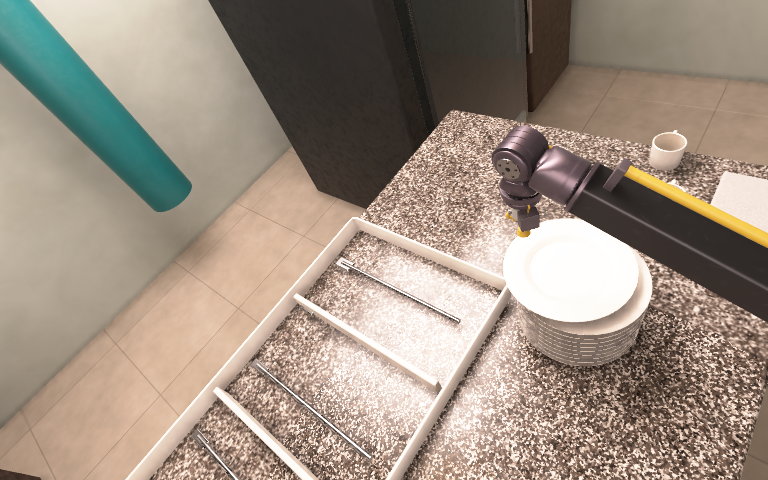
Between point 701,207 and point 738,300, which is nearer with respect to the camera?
point 701,207

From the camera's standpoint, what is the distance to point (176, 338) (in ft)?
8.213

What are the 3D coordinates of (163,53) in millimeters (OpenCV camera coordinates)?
(-1301, -1100, 2471)

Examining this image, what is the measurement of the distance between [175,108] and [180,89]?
0.397 ft

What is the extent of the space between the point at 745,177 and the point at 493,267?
68.1 cm

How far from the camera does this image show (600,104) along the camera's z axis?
8.832 feet

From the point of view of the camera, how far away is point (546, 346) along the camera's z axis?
924 mm

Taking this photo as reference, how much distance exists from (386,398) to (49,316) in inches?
96.56

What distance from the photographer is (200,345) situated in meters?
2.418

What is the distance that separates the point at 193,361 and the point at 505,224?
1966 mm

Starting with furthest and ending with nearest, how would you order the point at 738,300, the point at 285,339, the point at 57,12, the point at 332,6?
the point at 57,12 → the point at 332,6 → the point at 285,339 → the point at 738,300

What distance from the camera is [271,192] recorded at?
3.118m

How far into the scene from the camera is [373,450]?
0.948 metres

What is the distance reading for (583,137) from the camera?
135.3 centimetres

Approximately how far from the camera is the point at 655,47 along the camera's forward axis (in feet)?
8.582

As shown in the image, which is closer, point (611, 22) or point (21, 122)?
point (21, 122)

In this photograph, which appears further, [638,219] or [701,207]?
[638,219]

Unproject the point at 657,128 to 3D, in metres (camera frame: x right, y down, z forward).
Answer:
(1.590, -0.648, 2.435)

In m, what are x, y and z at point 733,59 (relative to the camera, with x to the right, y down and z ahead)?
(2.020, -1.043, 2.420)

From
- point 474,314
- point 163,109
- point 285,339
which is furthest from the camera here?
point 163,109

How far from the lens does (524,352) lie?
3.235 ft

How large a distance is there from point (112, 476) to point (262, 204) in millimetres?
1797

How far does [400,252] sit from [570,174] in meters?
0.738
